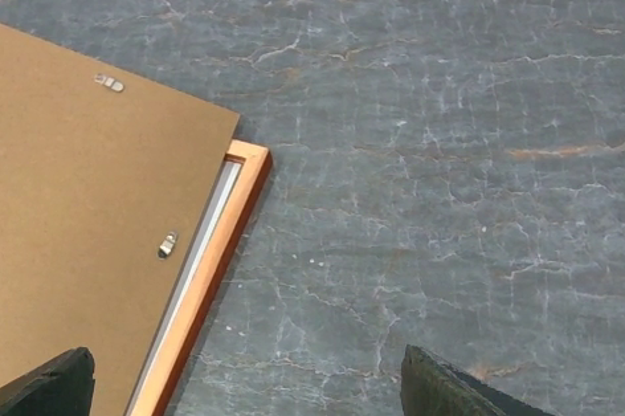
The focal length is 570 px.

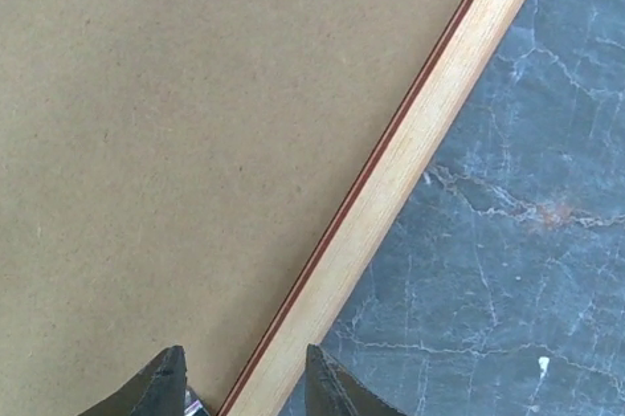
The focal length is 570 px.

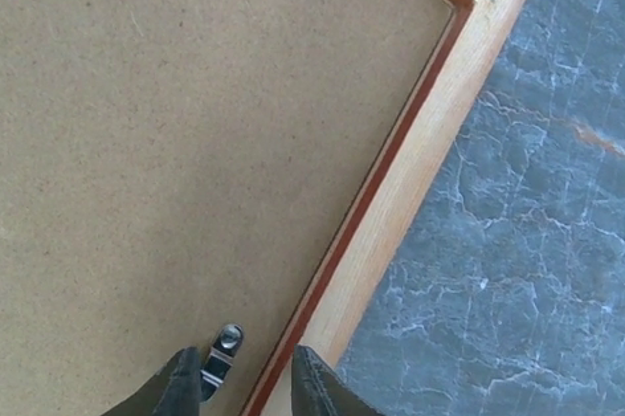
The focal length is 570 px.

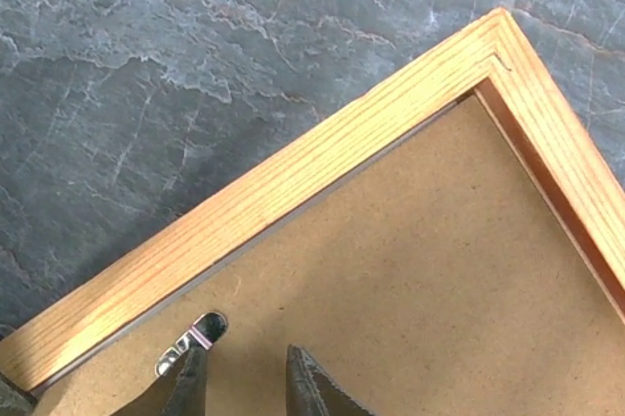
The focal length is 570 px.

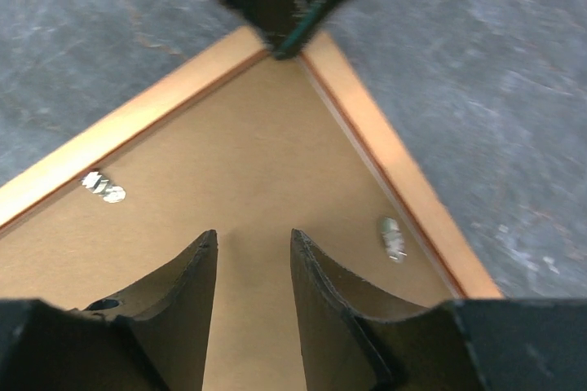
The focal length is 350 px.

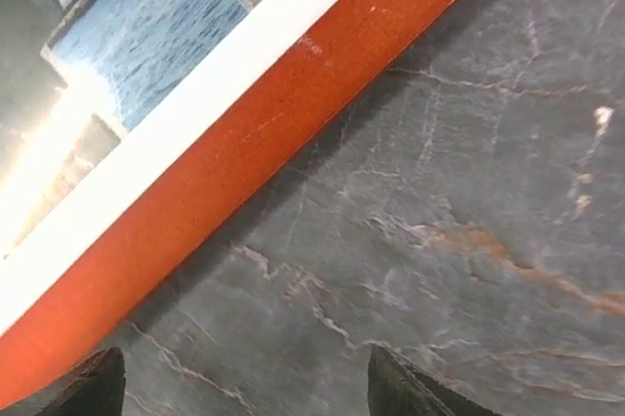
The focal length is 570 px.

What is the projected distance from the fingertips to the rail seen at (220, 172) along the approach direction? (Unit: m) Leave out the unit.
0.044
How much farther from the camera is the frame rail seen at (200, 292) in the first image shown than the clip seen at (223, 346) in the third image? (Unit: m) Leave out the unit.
0.249
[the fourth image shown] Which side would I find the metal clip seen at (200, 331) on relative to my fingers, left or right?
left
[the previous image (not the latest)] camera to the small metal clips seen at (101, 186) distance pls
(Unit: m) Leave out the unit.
0.168
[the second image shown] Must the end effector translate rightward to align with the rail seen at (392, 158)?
Yes.
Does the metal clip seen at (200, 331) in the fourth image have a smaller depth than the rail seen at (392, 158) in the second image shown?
Yes.
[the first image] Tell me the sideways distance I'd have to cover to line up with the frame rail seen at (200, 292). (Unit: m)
0.033 left
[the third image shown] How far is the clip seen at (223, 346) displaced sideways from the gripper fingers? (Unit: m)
0.006 left
